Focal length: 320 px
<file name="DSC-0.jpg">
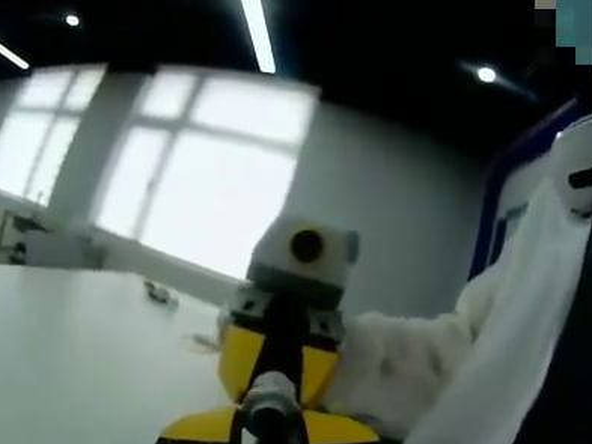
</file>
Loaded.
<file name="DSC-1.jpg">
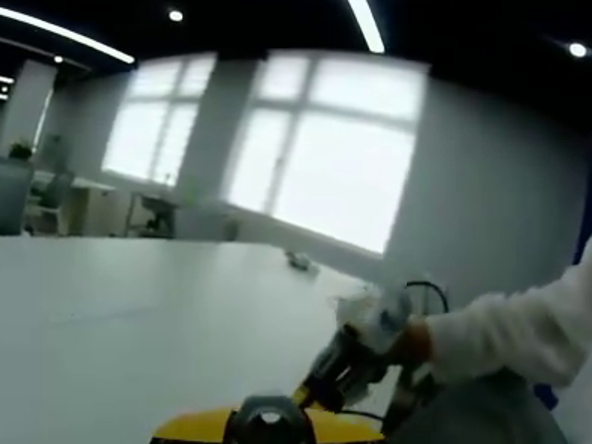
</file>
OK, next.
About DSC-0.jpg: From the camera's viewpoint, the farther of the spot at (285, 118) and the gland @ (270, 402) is the spot at (285, 118).
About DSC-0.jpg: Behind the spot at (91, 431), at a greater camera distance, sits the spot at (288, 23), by 1.84m.
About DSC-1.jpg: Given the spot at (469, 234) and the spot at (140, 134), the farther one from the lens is the spot at (140, 134).
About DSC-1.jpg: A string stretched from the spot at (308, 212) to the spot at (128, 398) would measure 2.50m.
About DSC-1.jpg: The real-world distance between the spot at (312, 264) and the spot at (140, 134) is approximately 3.06m.
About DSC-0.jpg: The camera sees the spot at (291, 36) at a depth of 2.34m.
